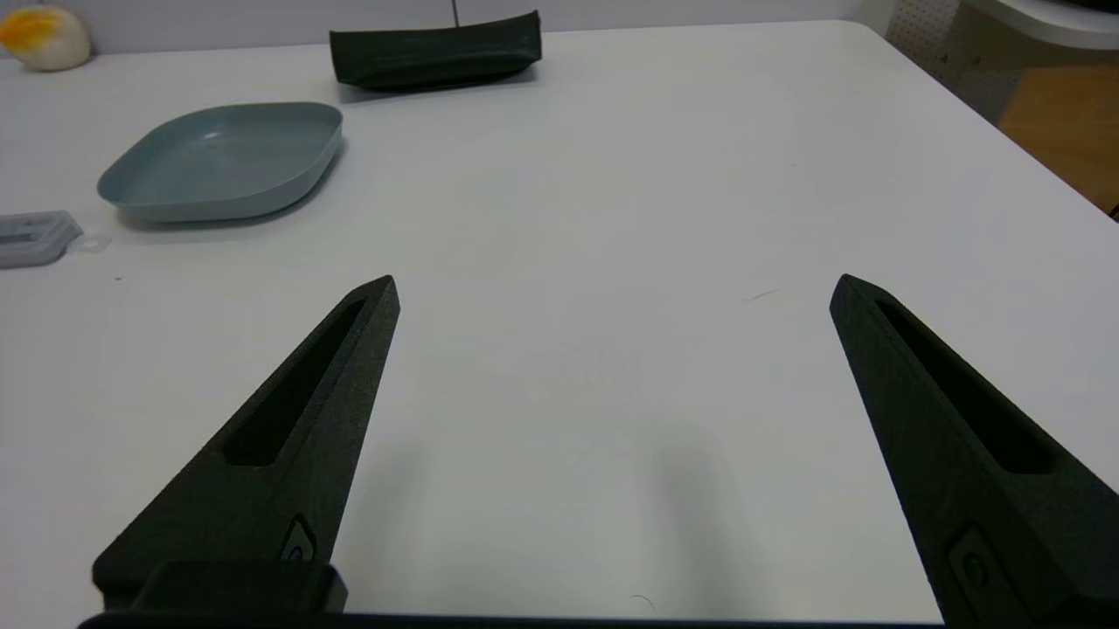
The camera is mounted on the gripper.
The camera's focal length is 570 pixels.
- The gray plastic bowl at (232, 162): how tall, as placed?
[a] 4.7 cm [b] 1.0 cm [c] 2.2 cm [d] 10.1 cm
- c
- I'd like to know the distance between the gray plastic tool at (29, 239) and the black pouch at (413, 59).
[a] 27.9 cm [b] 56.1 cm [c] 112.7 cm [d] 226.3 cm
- a
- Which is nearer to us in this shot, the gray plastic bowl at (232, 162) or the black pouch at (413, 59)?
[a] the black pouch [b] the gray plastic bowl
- b
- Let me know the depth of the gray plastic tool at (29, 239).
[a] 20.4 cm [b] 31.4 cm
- b
